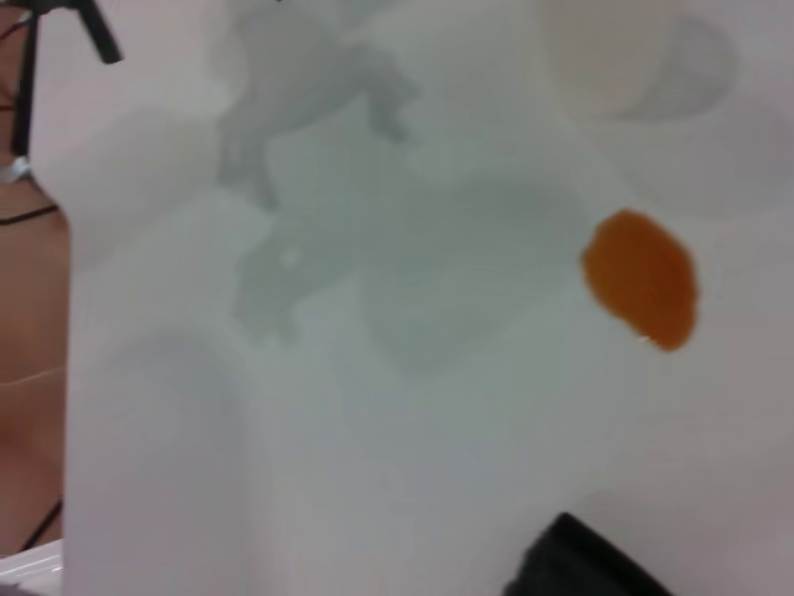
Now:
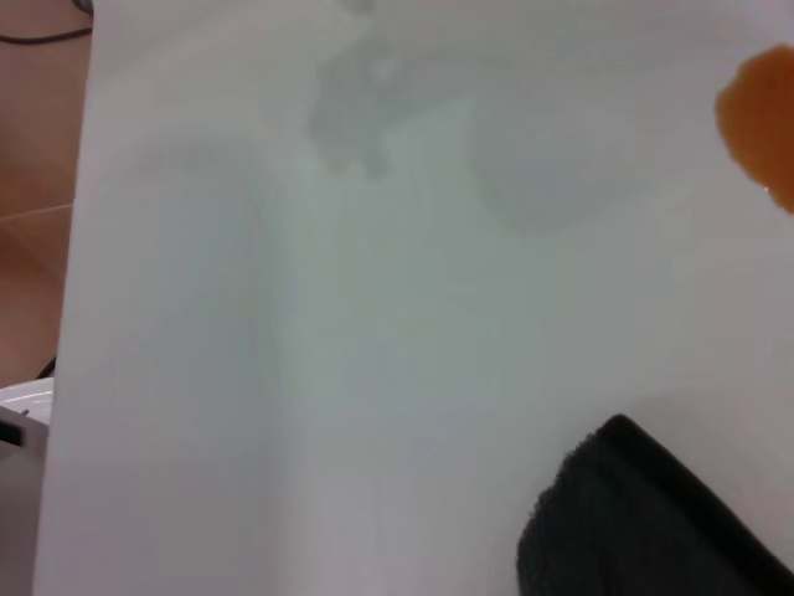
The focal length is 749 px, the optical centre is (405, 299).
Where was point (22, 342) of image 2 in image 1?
[10, 509]
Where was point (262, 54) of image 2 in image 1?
[228, 243]
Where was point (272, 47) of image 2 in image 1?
[236, 237]
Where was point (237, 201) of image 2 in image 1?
[215, 369]
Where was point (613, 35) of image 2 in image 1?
[511, 203]
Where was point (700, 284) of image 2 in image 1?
[601, 400]
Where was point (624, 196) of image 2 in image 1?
[533, 333]
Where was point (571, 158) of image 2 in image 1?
[488, 305]
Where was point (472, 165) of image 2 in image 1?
[408, 319]
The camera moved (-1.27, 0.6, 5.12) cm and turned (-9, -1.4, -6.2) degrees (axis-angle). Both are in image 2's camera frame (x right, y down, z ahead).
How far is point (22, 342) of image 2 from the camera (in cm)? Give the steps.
In image 1: (10, 509)
Lens distortion: small
With the camera's turn undone = (10, 509) rotated by (9, 1.4, 6.2) degrees = (30, 344)
Parallax in x = 30 - 22 = 8 px, too small to triangulate
Depth ≈ 144.6 cm
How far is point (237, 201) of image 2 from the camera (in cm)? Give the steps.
In image 1: (215, 369)
Lens distortion: small
With the camera's turn undone = (215, 369) rotated by (9, 1.4, 6.2) degrees = (234, 231)
Parallax in y = 231 - 201 = 30 px
Pixels from centre = 231 - 299 = -68 px
Depth = (focal length * move down - pixels from centre * move ahead) / parallax = (749 * 0.6 - (-68) * 5.12) / 30 = (449.4 - (-348.16)) / 30 = 797.56 / 30 = 26.6 cm
